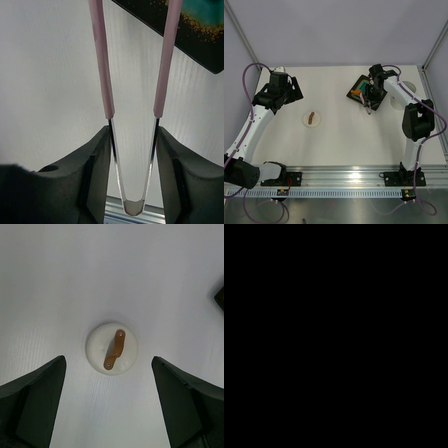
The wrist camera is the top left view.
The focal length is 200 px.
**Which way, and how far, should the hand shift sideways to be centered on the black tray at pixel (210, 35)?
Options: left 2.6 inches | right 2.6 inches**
right 2.6 inches

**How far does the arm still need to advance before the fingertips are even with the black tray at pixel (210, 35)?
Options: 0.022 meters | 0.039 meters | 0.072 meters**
0.072 meters

